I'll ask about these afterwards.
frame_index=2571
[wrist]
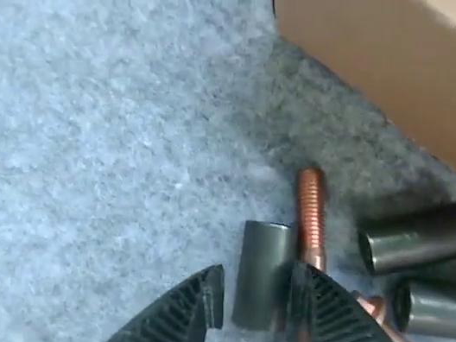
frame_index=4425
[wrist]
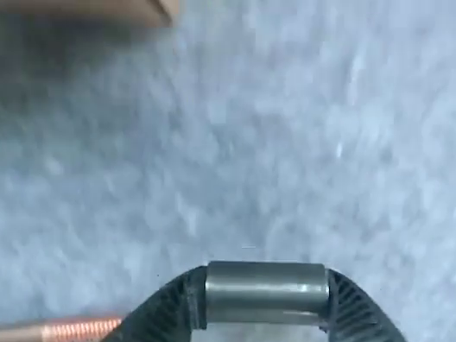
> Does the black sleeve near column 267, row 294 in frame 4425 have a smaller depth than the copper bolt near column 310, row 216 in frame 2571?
Yes.
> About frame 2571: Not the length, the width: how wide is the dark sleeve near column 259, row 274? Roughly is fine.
2 cm.
